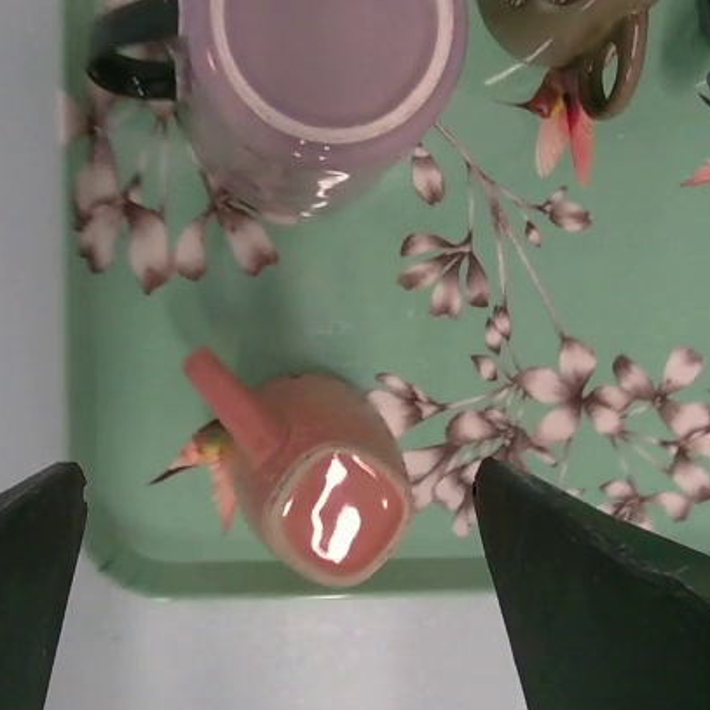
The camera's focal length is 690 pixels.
Question: If the image were rotated by four quarter turns, would the green tray at (681, 276) sit on the right or left?
a) left
b) right
Answer: b) right

Question: If this photo were mirrored side-to-side, on which side of centre would the green tray at (681, 276) be: right or left?
a) left
b) right
Answer: a) left

